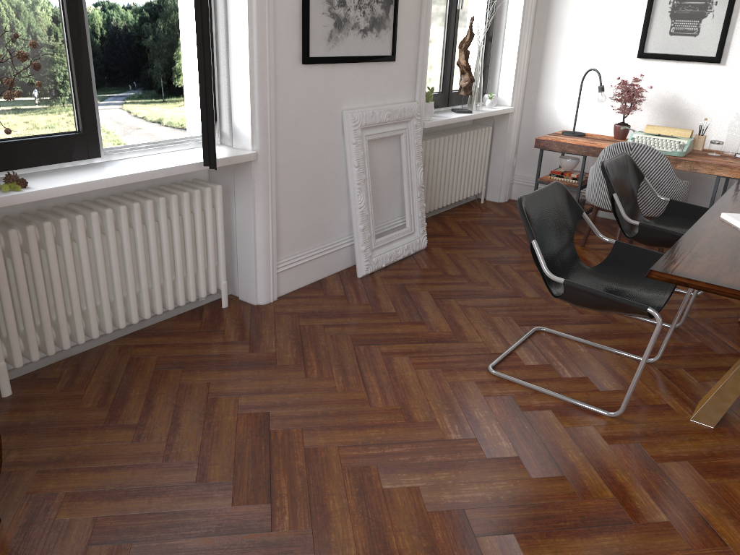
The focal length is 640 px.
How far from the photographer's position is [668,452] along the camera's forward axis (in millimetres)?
2622

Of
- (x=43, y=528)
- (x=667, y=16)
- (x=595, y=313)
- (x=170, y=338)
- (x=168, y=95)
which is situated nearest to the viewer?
(x=43, y=528)

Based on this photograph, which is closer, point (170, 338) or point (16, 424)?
point (16, 424)

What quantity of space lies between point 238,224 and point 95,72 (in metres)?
3.48

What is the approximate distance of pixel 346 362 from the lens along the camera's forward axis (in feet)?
10.5

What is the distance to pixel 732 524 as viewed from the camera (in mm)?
2248

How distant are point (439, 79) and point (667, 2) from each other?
6.24ft

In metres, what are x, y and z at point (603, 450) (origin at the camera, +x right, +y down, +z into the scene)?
(0.95, 0.65, 2.61)

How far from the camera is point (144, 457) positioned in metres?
2.44

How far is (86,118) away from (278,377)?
1.47 metres

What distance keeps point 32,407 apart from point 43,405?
0.15 feet

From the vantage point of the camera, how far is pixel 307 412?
2.77 m

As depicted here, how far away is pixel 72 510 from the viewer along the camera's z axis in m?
2.17

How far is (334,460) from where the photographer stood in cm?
248

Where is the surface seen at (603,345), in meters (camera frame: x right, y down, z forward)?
(1.27, 0.29, 3.49)

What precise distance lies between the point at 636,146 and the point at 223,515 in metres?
3.60

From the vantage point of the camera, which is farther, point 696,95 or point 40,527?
point 696,95

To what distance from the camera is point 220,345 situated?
10.8ft

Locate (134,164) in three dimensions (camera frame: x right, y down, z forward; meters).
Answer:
(-1.10, -0.60, 3.00)

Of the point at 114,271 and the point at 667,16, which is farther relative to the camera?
the point at 667,16

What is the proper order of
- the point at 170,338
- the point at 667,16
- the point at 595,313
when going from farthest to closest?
the point at 667,16 → the point at 595,313 → the point at 170,338

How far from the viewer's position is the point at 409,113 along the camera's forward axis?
4.42 metres

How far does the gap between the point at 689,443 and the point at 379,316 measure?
172cm
